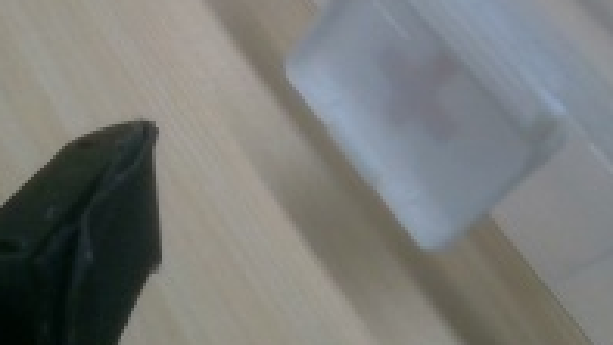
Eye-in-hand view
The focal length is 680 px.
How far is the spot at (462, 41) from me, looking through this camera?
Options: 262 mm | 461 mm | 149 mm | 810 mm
149 mm
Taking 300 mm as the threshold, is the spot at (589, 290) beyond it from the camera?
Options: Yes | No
No
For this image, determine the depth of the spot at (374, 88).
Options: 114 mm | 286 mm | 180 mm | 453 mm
180 mm
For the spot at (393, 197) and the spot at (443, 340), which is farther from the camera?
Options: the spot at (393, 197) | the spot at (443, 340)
the spot at (443, 340)
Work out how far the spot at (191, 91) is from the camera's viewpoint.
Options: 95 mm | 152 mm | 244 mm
244 mm
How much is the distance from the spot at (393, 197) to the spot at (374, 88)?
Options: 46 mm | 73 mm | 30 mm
30 mm
